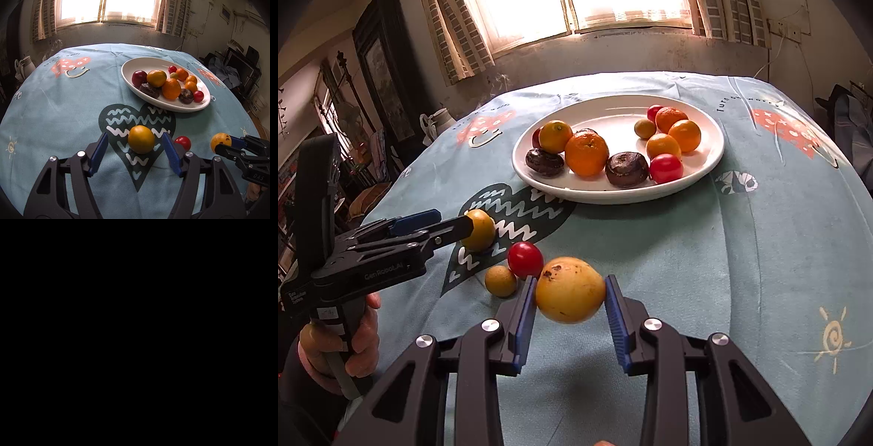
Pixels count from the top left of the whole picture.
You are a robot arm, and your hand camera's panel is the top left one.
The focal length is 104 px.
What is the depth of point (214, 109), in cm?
22.3
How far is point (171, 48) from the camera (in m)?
1.007
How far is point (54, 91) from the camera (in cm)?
19.2
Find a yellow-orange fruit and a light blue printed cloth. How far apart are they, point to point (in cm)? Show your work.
Yellow-orange fruit: at (141, 139), depth ≈ 12.9 cm
Light blue printed cloth: at (59, 104), depth ≈ 17.3 cm
Difference in the image plane ≈ 17.2 cm
Depth difference = 17.3 - 12.9 = 4.4 cm
Total distance = sqrt(difference in the image plane^2 + depth difference^2) = sqrt(17.2^2 + 4.4^2) = 17.8 cm
